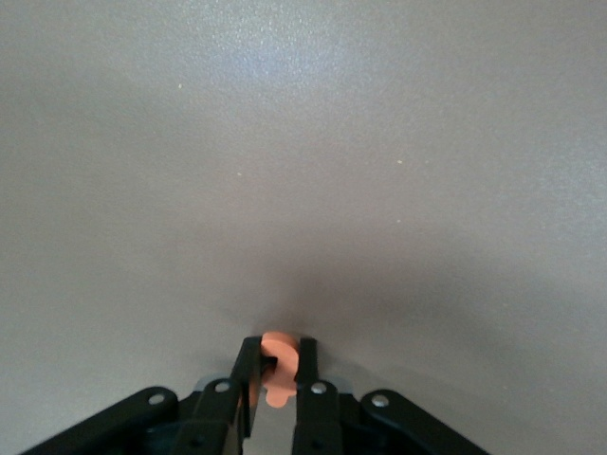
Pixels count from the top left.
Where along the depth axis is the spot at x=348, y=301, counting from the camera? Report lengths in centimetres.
~15.3 cm

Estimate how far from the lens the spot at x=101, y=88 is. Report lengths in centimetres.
~14.7 cm

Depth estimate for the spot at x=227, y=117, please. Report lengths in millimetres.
~144 mm

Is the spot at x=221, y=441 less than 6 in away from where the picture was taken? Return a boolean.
true

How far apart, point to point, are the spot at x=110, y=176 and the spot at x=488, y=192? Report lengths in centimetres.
~15.3 cm

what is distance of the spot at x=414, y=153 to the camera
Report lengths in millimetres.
~140 mm

